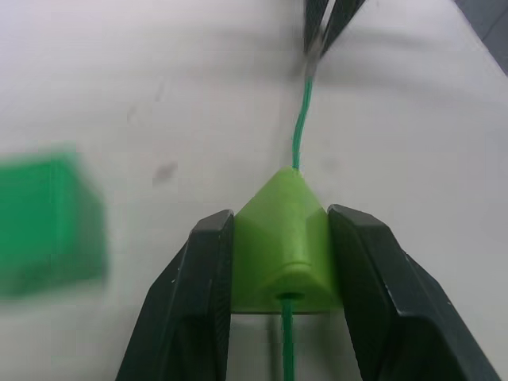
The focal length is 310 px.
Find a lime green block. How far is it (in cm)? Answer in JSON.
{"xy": [282, 244], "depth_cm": 7.3}
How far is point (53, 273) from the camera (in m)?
0.086
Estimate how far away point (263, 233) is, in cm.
8.1
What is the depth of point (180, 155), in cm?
11.6
